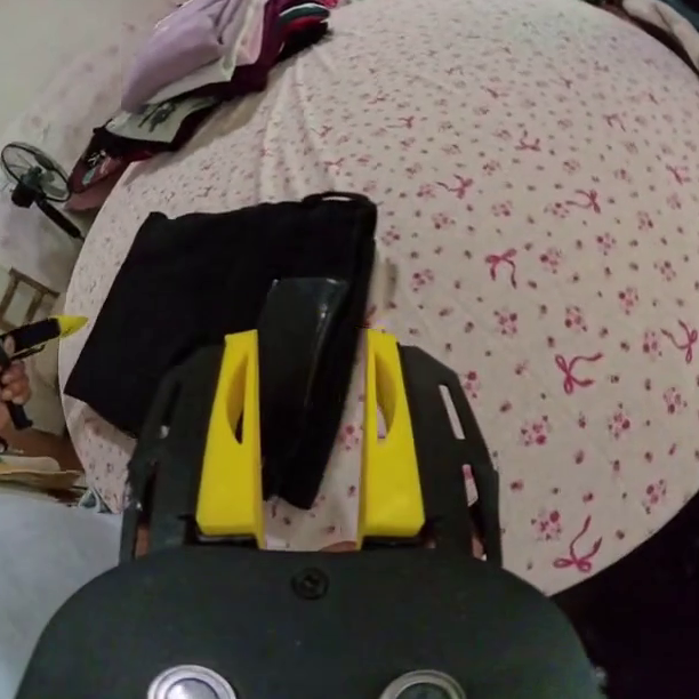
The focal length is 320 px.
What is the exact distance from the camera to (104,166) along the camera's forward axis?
1.165 meters

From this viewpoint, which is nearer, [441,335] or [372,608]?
[372,608]

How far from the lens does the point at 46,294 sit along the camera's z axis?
1.222m

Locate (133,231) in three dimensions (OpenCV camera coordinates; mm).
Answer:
(-394, -218, 479)

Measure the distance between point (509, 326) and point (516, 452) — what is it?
0.264ft

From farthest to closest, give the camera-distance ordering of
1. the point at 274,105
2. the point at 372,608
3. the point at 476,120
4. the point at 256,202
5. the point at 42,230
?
1. the point at 42,230
2. the point at 274,105
3. the point at 256,202
4. the point at 476,120
5. the point at 372,608

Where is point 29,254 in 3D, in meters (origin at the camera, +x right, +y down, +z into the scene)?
(-1.673, -0.499, 1.100)

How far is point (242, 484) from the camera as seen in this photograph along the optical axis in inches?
2.57

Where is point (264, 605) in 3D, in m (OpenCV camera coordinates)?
(-0.012, 0.042, 0.042)

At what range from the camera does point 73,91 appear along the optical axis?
105.1 cm

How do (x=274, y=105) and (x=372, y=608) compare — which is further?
(x=274, y=105)

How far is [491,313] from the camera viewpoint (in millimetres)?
209

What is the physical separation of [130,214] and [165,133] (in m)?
0.185

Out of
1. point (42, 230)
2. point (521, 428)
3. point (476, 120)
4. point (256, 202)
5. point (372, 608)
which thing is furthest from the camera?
point (42, 230)

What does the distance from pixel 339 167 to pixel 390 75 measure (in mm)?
214

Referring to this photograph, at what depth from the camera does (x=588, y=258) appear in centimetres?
19.4

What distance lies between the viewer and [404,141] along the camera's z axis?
0.299 m

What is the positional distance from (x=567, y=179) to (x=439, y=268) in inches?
5.76

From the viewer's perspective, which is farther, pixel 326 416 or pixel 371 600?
pixel 326 416

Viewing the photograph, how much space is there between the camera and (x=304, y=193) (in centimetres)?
32.2

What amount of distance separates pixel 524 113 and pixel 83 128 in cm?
224.7

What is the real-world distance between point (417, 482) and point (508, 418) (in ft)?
0.457

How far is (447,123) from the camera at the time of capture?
28.8 centimetres
